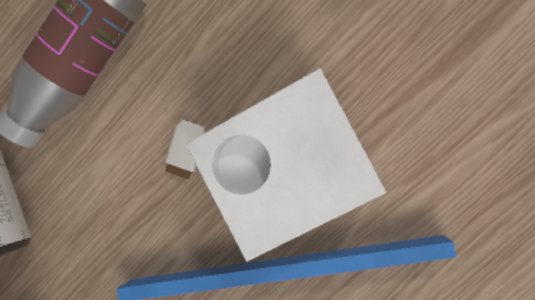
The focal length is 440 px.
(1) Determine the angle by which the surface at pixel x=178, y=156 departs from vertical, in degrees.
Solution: 89
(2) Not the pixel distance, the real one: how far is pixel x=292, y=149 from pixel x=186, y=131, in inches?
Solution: 4
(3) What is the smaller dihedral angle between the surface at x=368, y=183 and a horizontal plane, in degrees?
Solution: 0
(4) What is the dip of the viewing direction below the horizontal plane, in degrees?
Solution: 82
